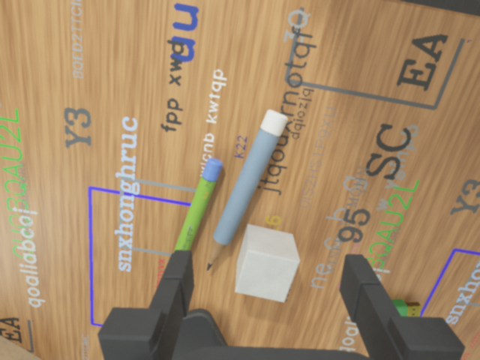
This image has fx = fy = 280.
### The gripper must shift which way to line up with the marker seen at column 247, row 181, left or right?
left

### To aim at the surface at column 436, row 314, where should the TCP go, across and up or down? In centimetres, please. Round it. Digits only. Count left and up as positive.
-15, -9

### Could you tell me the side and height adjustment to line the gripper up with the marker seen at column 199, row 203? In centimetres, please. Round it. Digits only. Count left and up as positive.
+5, +1

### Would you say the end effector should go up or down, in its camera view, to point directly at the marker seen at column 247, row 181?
up

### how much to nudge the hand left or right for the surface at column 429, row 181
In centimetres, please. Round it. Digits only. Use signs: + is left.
-12

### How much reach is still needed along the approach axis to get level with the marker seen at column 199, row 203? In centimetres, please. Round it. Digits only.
5

